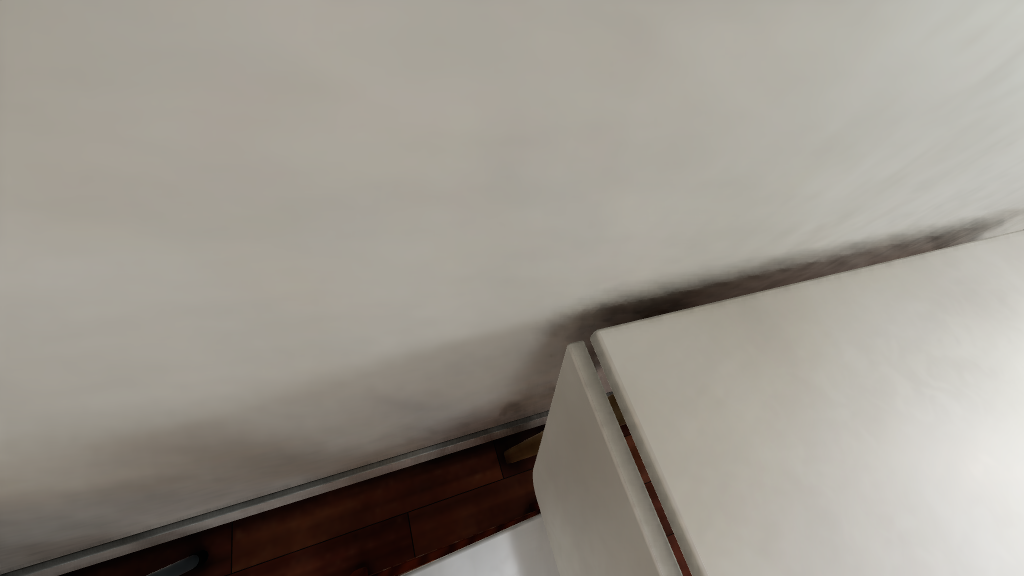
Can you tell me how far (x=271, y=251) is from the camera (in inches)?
7.19

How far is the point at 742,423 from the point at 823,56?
0.289m

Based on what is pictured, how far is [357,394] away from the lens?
401mm

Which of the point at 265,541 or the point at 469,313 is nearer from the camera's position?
the point at 469,313

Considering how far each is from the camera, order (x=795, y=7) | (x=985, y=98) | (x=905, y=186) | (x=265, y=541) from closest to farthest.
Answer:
(x=795, y=7) < (x=985, y=98) < (x=905, y=186) < (x=265, y=541)

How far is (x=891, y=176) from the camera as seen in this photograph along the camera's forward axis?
1.106ft

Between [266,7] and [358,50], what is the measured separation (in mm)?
25

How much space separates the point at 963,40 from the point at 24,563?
125.3cm

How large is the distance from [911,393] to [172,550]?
1264mm

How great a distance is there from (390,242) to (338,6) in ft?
0.368

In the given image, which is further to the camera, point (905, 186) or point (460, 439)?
point (460, 439)

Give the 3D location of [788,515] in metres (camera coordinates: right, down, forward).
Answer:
(0.225, 0.185, 0.309)

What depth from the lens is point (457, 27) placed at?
0.122 meters

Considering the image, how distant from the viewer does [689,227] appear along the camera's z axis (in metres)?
0.300

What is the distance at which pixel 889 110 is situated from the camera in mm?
243

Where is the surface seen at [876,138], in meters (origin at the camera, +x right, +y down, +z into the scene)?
(0.259, -0.106, 0.269)

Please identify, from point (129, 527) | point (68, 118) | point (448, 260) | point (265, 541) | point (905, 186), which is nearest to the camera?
point (68, 118)

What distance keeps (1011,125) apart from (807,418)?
0.985ft

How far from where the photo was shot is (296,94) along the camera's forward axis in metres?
0.125

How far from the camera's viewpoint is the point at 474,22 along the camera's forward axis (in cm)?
12.2

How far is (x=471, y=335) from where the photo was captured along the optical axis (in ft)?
1.169

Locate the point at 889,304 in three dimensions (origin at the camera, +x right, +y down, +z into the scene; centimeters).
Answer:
(46.0, 2.0, 46.3)

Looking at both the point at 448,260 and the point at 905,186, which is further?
the point at 905,186
